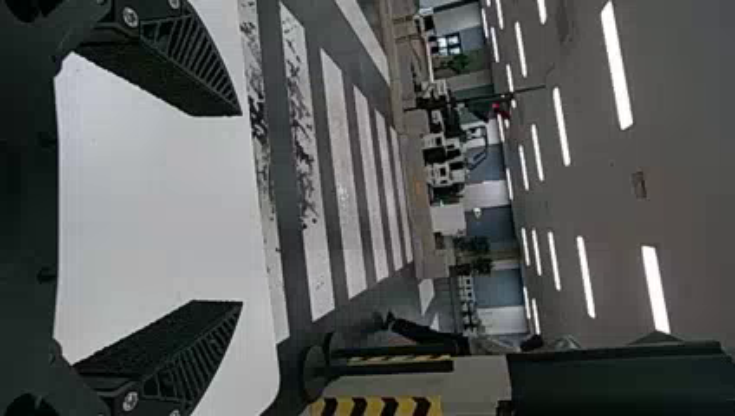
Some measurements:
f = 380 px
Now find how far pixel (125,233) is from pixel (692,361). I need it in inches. The distance is about 66.4 inches.
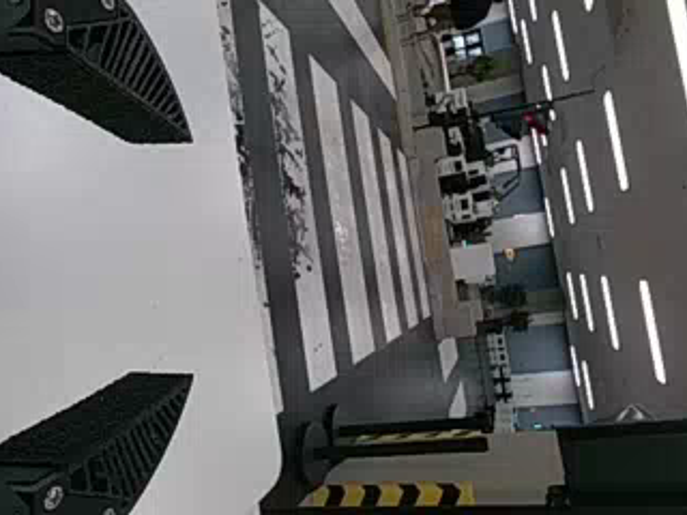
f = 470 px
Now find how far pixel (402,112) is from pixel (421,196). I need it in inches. The distance is about 49.8 inches.
